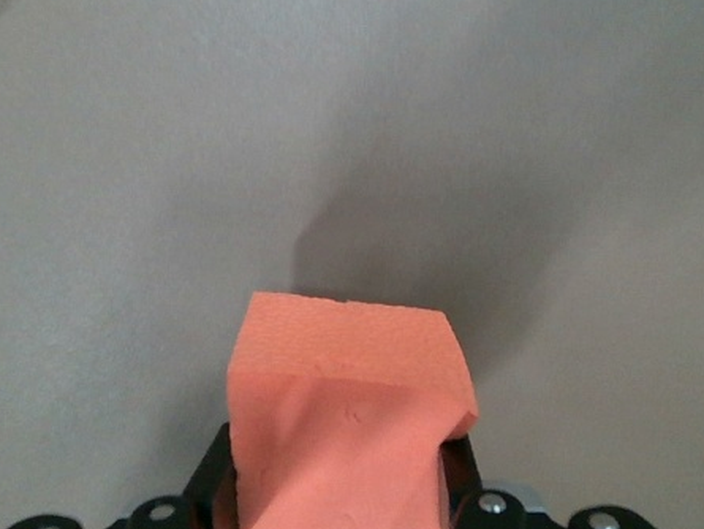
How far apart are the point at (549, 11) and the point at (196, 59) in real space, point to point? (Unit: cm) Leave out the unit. 11.4
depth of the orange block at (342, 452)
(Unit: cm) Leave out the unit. 13.9
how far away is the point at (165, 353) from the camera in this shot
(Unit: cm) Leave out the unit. 22.1
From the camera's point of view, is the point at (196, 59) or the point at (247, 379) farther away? point at (196, 59)
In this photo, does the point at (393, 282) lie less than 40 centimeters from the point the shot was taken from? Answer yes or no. Yes
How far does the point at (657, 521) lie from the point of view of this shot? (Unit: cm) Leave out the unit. 24.9
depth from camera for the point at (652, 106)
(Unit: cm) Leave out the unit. 19.9
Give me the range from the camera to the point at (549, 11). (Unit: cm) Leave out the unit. 19.0
